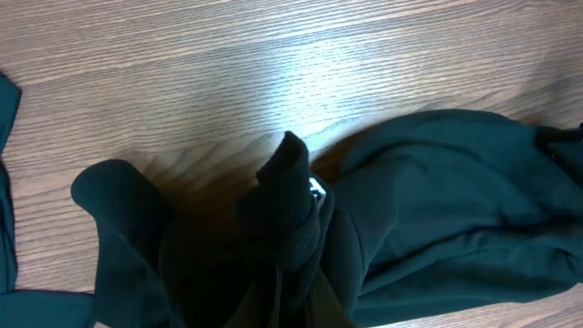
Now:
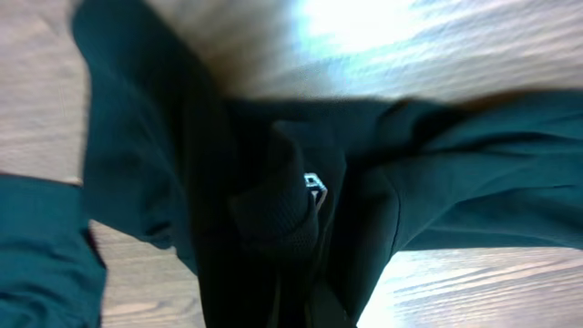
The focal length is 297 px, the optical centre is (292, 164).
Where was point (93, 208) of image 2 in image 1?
[100, 312]
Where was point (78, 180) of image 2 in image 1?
[89, 289]
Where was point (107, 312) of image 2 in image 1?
out of view
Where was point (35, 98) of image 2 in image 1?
[68, 223]
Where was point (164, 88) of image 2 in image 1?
[169, 209]
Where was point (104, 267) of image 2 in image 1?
out of view
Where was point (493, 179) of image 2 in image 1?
[422, 256]
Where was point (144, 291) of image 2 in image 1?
out of view
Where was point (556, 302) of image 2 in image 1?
out of view
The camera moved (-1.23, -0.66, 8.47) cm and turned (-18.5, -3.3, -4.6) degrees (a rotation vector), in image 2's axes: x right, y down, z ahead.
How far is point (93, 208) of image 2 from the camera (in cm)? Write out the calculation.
In image 1: (100, 312)
Lens distortion: small
Without the rotation = (100, 312) rotated by (18.5, 3.3, 4.6) degrees = (133, 190)
Shift in x = 133 - 93 = 40 px
Pixels from centre = 133 - 292 = -159 px
Depth = (focal length * move right - pixels from centre * move ahead) / shift = (297 * (-1.23) - (-159) * 8.47) / 40 = (-365.31 - (-1346.73)) / 40 = 981.42 / 40 = 24.5 cm
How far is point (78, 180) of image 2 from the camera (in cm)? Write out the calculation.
In image 1: (89, 289)
Lens distortion: small
Without the rotation = (89, 289) rotated by (18.5, 3.3, 4.6) degrees = (121, 170)
Shift in x = 121 - 78 = 43 px
Pixels from centre = 121 - 292 = -171 px
Depth = (focal length * move right - pixels from centre * move ahead) / shift = (297 * (-1.23) - (-171) * 8.47) / 43 = (-365.31 - (-1448.37)) / 43 = 1083.06 / 43 = 25.2 cm
